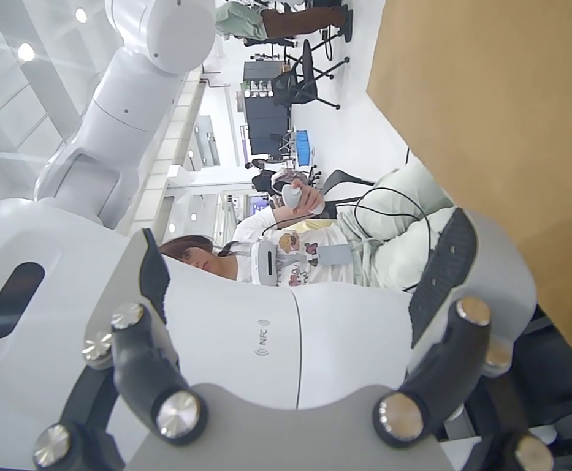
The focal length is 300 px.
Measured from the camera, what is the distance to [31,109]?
4.09m

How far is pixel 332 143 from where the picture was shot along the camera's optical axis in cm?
340.8

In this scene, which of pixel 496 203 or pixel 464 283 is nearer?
pixel 464 283

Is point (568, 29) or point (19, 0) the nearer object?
point (568, 29)

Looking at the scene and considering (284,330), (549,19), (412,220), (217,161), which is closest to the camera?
(549,19)

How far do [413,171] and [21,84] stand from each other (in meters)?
5.37

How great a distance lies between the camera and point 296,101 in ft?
10.21

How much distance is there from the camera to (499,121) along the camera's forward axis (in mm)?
129

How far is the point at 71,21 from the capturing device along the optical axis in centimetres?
418.1

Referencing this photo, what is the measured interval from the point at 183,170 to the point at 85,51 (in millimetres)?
2684

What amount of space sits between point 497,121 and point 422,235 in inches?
27.29

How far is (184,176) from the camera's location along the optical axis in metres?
6.61

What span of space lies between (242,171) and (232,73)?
77.22 inches

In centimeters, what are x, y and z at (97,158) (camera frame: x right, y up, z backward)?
(-26.6, 10.7, -41.2)

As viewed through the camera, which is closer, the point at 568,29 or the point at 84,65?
the point at 568,29

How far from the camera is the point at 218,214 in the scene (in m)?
6.37

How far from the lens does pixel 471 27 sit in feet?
0.46

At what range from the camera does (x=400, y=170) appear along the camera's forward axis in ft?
2.73

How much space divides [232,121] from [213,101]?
20.80 inches

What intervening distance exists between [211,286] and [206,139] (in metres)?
6.39

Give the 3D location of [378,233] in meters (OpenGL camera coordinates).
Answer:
(0.288, 0.005, -0.912)

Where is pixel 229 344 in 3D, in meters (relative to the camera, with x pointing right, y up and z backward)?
(-0.058, -0.110, -0.305)

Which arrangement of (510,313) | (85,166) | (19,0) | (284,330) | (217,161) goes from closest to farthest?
1. (510,313)
2. (284,330)
3. (85,166)
4. (19,0)
5. (217,161)
